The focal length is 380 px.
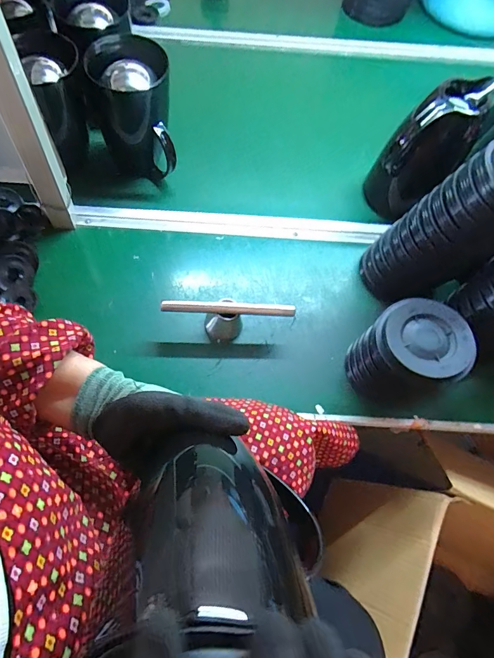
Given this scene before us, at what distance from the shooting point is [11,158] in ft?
1.855

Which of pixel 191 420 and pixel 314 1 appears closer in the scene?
pixel 191 420

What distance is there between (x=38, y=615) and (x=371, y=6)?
137.4 centimetres

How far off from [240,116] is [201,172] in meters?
0.197

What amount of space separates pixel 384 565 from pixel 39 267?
0.729 meters

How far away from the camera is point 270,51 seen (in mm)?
995

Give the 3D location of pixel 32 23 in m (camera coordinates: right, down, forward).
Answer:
(-0.357, -0.491, 0.607)

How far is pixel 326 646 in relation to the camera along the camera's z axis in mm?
150

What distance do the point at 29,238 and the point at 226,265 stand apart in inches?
13.49

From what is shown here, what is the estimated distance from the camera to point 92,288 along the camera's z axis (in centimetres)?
62.4

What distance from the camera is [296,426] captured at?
48.0 centimetres

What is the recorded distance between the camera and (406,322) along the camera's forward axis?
0.543 meters

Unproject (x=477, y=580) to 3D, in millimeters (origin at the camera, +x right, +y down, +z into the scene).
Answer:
(492, 561, 874)

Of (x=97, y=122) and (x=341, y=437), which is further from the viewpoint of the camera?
(x=97, y=122)

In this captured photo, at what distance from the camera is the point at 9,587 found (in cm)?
18.5

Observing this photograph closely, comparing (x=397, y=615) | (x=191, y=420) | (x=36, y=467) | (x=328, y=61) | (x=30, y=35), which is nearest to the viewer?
(x=36, y=467)

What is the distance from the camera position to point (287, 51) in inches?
39.19

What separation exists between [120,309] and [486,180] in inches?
21.31

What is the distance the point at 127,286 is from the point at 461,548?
894 mm

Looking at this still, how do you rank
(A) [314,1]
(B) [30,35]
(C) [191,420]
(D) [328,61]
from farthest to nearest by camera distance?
(A) [314,1]
(D) [328,61]
(B) [30,35]
(C) [191,420]

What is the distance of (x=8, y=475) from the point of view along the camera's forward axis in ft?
0.721

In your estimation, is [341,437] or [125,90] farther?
[125,90]

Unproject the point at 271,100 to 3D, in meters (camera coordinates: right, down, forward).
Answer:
(0.047, -0.611, 1.098)
